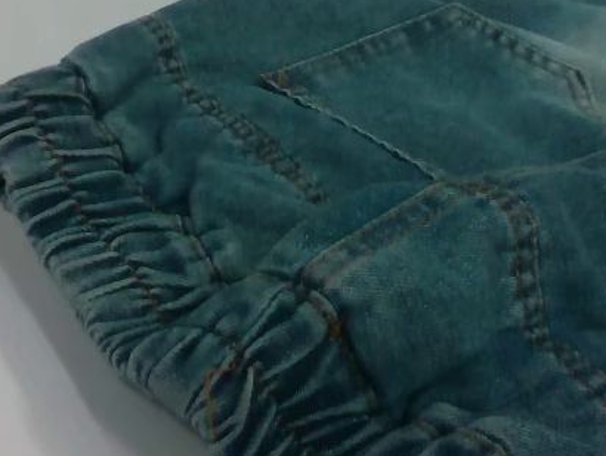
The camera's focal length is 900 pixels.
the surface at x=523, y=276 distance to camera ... 277 mm.
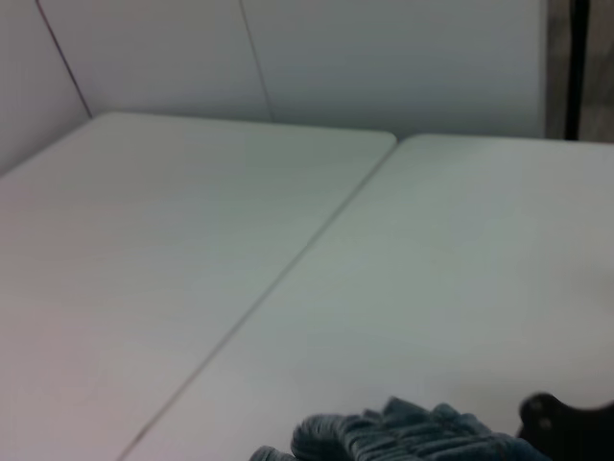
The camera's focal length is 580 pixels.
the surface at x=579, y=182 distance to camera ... 605 mm.
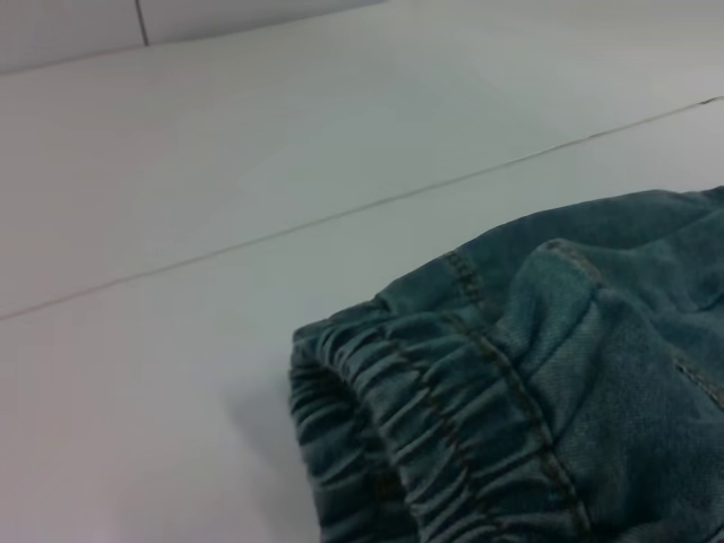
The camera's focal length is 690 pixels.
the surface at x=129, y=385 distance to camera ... 340 mm.
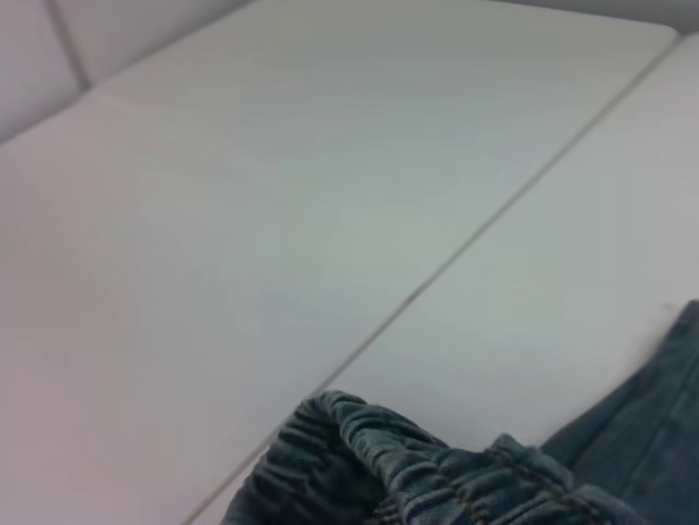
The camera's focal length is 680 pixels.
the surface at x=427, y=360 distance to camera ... 477 mm.
